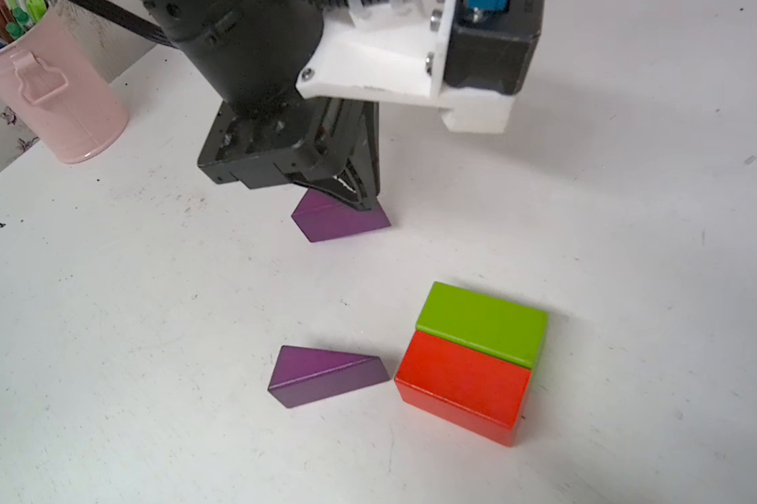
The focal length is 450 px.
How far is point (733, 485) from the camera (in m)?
0.19
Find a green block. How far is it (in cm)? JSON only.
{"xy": [472, 319], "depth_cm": 23.4}
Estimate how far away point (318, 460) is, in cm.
24.8
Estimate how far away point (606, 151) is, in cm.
30.2
